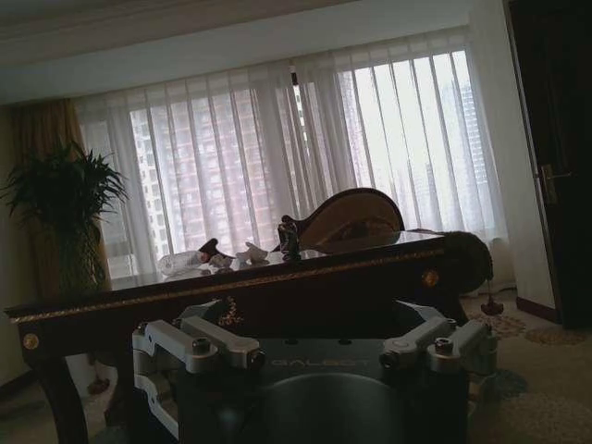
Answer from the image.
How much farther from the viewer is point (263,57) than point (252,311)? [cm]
Something like 197 centimetres.
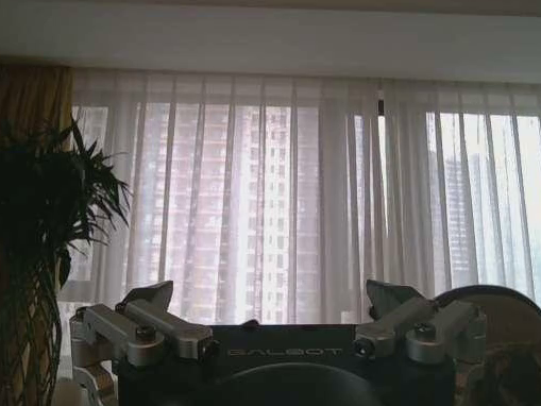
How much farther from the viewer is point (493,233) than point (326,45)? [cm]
Something like 45 centimetres.
